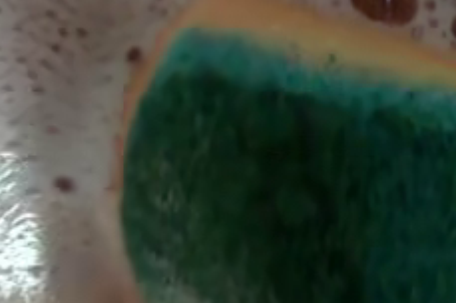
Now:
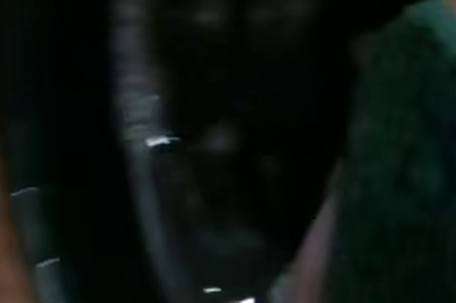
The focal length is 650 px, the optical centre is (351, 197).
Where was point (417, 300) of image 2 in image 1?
moved
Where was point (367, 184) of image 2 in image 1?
moved
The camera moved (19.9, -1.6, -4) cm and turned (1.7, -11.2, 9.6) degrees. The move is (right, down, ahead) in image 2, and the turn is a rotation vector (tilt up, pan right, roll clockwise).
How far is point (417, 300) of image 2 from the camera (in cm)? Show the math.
Match in image 1: it moved, so can't triangulate
Depth ≈ 9.6 cm
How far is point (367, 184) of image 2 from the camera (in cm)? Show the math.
Match in image 1: it moved, so can't triangulate
Depth ≈ 9.8 cm
